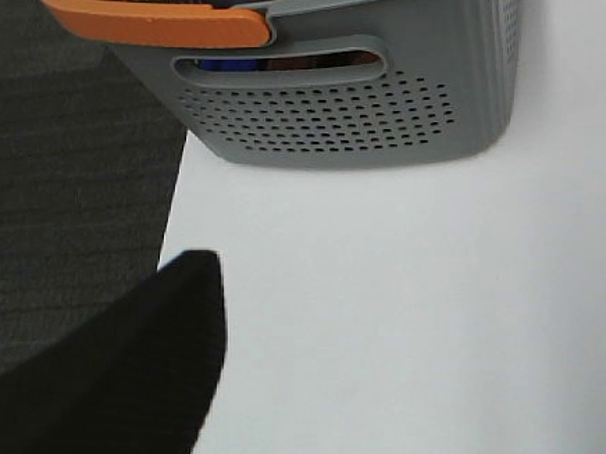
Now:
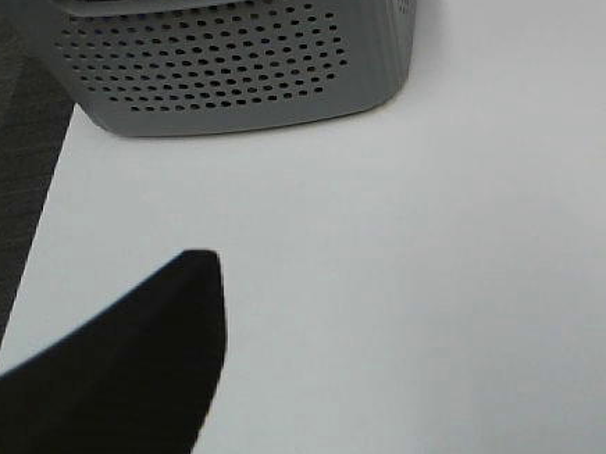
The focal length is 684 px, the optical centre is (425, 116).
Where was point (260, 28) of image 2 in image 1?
[372, 96]
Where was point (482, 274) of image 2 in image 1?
[582, 348]
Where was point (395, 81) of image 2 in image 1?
[499, 128]
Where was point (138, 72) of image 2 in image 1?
[254, 123]
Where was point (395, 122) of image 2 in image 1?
[497, 168]
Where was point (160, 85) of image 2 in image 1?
[274, 133]
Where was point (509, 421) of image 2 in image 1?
out of view
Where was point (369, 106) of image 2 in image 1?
[471, 150]
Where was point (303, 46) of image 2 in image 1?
[413, 109]
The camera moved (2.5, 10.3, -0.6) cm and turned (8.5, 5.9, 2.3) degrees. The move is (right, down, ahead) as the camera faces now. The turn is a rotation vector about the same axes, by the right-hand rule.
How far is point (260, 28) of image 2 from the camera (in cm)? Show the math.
Match in image 1: (372, 96)
Lens distortion: small
With the camera's turn undone = (372, 96) rotated by (-8.5, -5.9, -2.3) degrees = (301, 202)
Disparity in y = 202 - 28 = 174 px
Pixels from centre = 202 - 116 = 86 px
Depth = (focal length × move down - pixels from centre × move ahead) / disparity = (684 × 10.3 - 86 × (-0.6)) / 174 = (7045.2 - (-51.6)) / 174 = 7096.8 / 174 = 40.8 cm
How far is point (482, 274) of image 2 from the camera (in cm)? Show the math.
Match in image 1: (582, 348)
Lens distortion: small
With the camera's turn undone = (582, 348) rotated by (-8.5, -5.9, -2.3) degrees = (528, 457)
Disparity in y = 457 - 274 = 183 px
Pixels from centre = 457 - 116 = 341 px
Depth = (focal length × move down - pixels from centre × move ahead) / disparity = (684 × 10.3 - 341 × (-0.6)) / 183 = (7045.2 - (-204.6)) / 183 = 7249.8 / 183 = 39.6 cm
